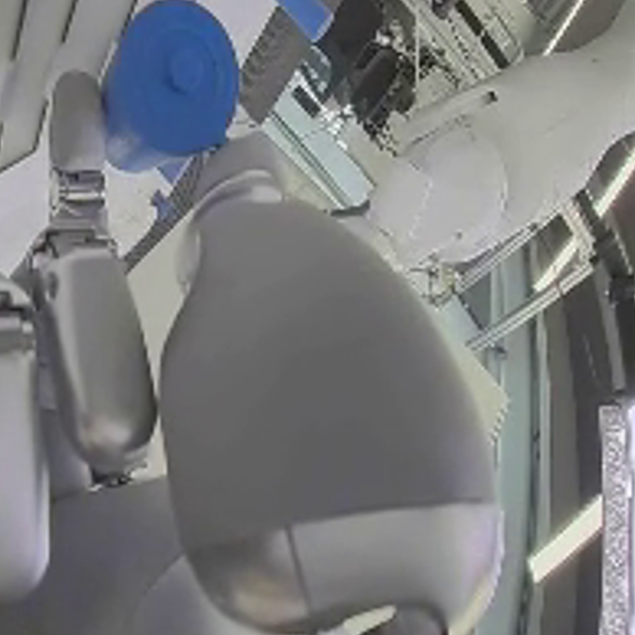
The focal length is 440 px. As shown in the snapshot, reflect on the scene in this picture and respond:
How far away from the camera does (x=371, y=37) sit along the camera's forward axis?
160.3cm

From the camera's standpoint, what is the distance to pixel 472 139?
0.335 metres

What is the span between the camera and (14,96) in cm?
8.7

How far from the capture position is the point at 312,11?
208 mm

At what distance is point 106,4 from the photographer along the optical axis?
0.093 metres
